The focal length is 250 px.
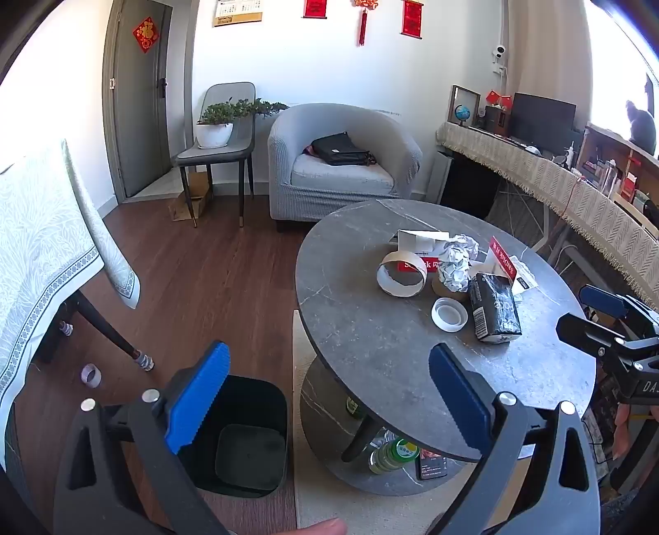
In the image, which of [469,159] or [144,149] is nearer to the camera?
[469,159]

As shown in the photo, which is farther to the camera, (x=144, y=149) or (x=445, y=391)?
(x=144, y=149)

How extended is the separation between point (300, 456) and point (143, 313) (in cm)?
78.7

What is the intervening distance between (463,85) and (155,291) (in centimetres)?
222.2

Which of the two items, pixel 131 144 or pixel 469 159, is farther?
pixel 131 144

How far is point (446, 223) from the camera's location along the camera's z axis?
1.399 ft

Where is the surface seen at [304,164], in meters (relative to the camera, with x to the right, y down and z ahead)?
(-0.112, -0.523, 1.145)

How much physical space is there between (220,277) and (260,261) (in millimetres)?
200

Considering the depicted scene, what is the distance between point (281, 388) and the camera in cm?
67.3

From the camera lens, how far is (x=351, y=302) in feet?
0.82

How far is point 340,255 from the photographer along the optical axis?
12.34 inches

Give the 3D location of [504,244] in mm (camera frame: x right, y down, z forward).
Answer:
(341, -55, 397)

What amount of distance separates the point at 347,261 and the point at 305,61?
1.55 meters

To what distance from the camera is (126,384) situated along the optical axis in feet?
1.87

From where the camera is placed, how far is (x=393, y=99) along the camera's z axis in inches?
52.59

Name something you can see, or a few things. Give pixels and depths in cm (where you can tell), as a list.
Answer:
- tissue pack (494, 307): 21.4 cm
- long desk (556, 185)
- black bin (243, 436): 53.0 cm
- cloth-covered table (45, 247)

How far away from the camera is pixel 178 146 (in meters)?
2.15

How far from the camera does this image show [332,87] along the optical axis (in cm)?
127.5
